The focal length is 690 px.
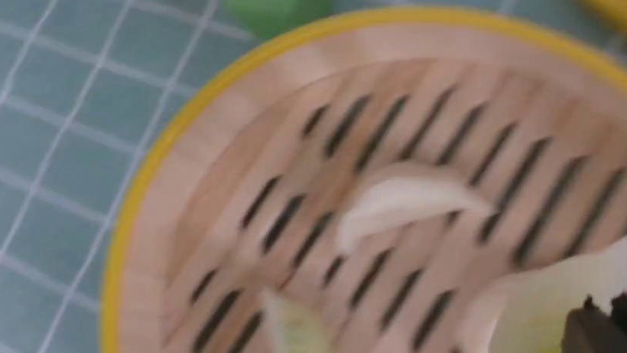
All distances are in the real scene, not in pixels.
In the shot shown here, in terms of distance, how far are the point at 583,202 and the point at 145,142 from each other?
217 millimetres

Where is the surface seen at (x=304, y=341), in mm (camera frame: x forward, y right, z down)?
(253, -3, 60)

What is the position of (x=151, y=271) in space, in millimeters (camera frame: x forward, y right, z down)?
(266, -62, 36)

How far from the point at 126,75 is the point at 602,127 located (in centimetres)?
24.6

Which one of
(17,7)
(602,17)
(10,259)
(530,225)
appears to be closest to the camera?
(530,225)

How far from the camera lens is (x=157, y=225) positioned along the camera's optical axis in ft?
0.871

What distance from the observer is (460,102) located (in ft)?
0.890

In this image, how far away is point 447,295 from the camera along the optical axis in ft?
0.830

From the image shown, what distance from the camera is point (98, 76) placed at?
386 millimetres

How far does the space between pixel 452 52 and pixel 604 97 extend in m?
0.057

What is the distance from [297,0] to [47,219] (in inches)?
6.92

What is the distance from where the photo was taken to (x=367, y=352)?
0.831ft

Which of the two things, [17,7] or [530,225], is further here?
[17,7]

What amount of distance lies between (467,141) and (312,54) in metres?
0.069

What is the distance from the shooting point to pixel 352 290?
10.43 inches

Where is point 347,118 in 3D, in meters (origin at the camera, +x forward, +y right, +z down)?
(0.285, 0.014, -0.024)

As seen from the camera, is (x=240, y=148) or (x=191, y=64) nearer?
(x=240, y=148)

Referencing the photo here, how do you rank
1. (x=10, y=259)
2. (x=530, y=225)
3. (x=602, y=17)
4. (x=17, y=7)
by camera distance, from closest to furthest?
(x=530, y=225)
(x=602, y=17)
(x=10, y=259)
(x=17, y=7)

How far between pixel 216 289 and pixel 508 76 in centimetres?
13.9

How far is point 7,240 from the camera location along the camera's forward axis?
36.9cm

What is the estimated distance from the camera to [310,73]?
271mm

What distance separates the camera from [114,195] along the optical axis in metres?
0.356

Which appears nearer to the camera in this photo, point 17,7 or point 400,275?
point 400,275
